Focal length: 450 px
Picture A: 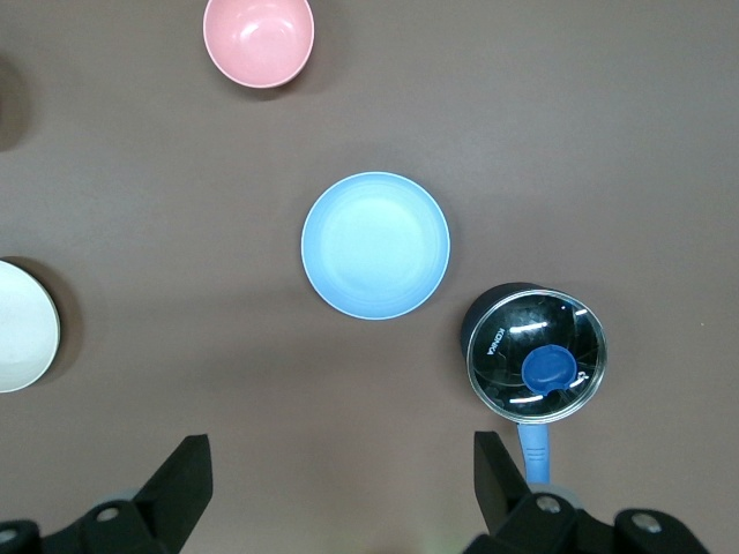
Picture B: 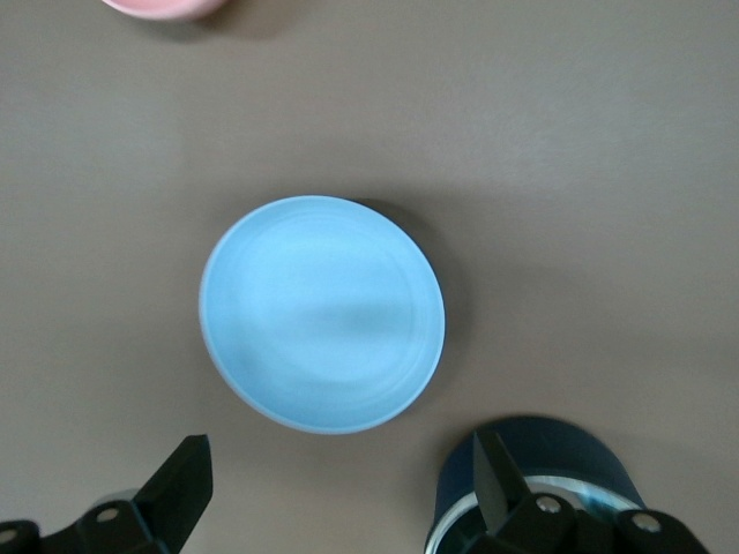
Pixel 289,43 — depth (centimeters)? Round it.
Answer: 34
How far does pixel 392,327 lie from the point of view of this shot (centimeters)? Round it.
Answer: 37
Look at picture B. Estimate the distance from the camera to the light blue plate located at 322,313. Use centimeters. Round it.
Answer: 38
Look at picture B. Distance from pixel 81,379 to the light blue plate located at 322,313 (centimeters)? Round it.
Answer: 28
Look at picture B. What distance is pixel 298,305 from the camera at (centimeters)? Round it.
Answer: 38
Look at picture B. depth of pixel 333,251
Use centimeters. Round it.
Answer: 37
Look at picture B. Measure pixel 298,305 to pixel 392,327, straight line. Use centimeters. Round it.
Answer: 8
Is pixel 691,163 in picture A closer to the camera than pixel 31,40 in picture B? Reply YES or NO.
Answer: NO
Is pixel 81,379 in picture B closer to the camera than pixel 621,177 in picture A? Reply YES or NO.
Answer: YES
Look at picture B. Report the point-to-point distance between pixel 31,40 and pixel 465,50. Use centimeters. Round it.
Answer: 37
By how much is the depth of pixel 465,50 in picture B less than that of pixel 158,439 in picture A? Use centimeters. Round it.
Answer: 37
